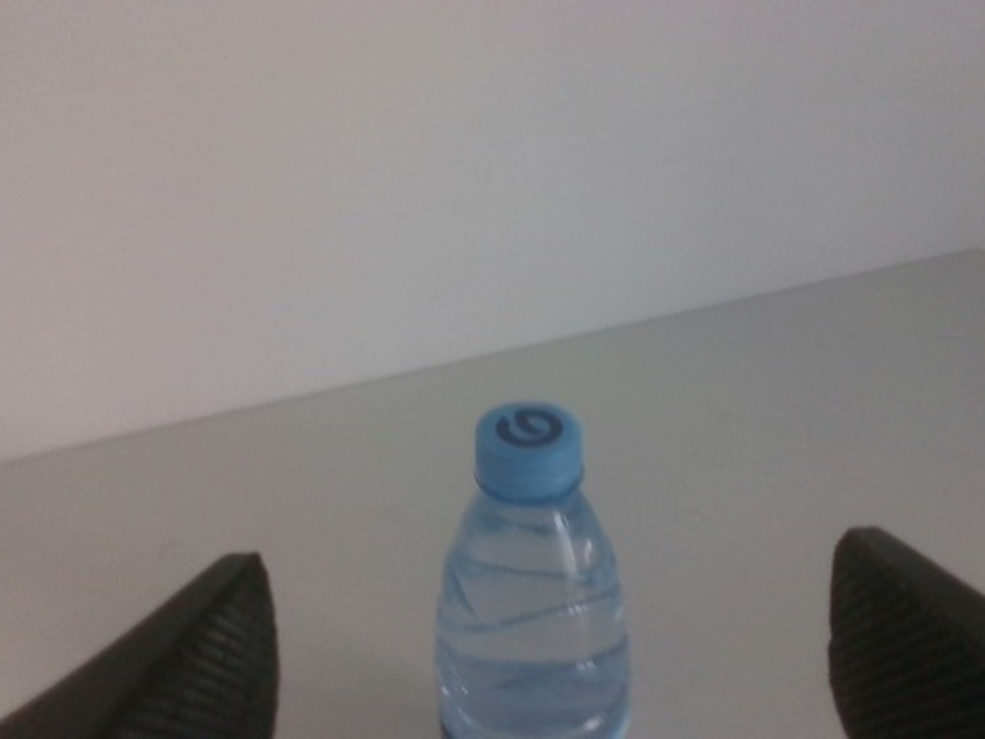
left/right shift for the bottle at [522, 688]:
7 mm to the left
the bottle at [522, 688] ahead of fingertips along the gripper's axis:
126 mm
Wrist image vertical direction from the gripper axis for the bottle at [522, 688]:
down
